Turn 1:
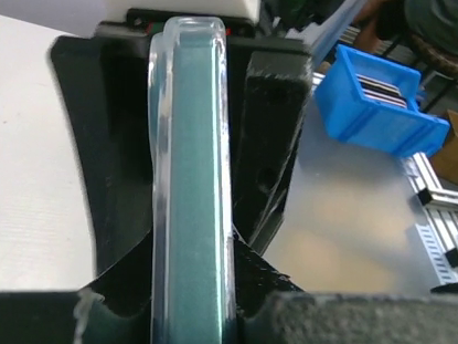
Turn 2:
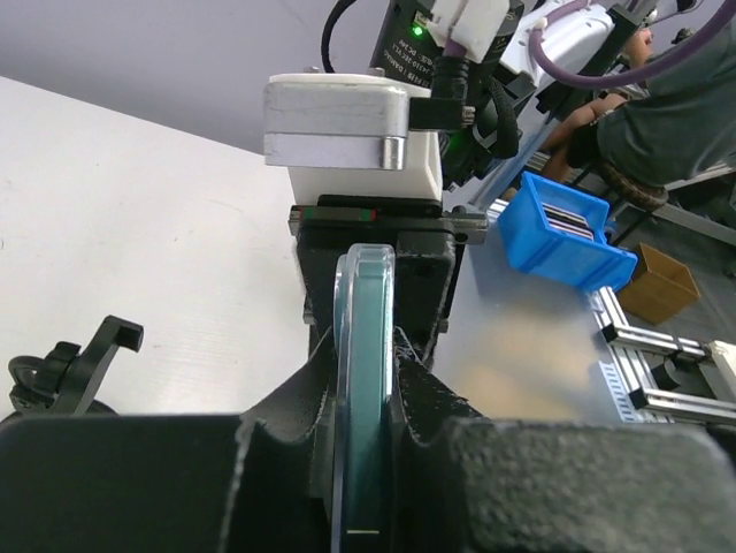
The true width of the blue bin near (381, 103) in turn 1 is 261 millimetres.
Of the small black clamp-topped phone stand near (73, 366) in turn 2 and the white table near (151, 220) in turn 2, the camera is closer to the small black clamp-topped phone stand.
